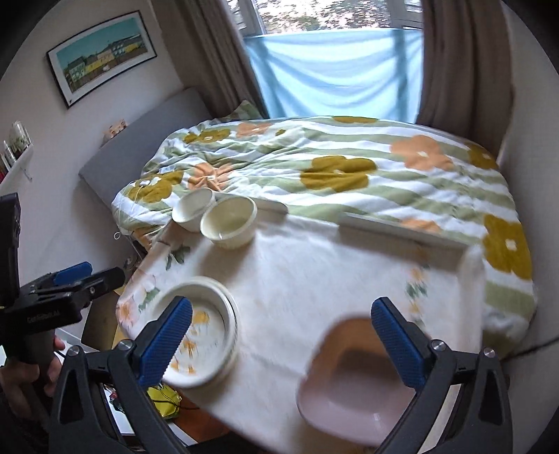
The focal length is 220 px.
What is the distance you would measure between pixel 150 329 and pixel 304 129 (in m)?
1.07

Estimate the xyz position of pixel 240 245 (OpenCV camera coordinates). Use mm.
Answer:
(-70, 17, 393)

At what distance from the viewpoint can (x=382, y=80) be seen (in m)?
0.92

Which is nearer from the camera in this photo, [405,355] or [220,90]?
[405,355]

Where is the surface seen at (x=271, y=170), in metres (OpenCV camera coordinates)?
(-0.027, -0.268, 0.850)

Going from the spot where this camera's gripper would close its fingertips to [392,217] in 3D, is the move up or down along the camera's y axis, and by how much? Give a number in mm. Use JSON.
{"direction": "up", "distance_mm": 94}

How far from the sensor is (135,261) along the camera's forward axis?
1.19 metres

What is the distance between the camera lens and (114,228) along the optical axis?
1046mm

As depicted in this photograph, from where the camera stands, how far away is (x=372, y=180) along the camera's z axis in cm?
67.7

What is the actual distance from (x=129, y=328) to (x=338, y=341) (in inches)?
15.61

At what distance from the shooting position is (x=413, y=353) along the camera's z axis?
0.202 ft

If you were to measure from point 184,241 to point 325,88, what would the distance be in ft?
4.19

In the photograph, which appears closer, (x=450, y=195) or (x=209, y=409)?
(x=209, y=409)

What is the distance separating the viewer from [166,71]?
1037mm

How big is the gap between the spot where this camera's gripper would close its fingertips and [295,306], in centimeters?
18.8

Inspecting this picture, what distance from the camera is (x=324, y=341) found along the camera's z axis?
0.675ft

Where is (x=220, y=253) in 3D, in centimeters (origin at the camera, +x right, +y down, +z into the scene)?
(-11.1, 3.3, 40.0)

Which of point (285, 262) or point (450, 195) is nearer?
point (285, 262)

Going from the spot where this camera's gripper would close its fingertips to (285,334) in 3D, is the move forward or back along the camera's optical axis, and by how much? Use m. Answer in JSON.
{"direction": "forward", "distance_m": 0.150}

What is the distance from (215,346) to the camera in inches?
11.25

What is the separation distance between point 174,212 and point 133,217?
1.688ft

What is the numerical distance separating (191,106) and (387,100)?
1321 millimetres

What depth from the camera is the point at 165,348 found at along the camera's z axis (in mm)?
77

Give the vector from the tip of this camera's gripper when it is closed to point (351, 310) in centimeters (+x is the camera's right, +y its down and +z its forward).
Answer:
(10.2, 6.7, 14.8)

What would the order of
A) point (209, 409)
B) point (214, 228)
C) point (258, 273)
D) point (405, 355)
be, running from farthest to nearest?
point (214, 228)
point (258, 273)
point (209, 409)
point (405, 355)

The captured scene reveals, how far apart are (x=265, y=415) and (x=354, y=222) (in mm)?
336

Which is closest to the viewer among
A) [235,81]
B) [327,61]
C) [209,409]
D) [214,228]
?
[209,409]
